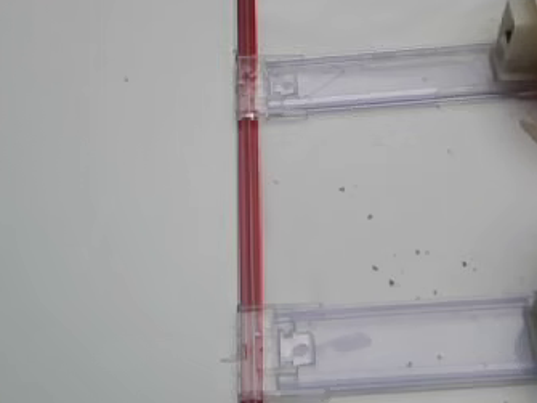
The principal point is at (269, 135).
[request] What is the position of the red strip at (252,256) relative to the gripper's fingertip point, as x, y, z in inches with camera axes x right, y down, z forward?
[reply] -0.4, 1.1, 9.3
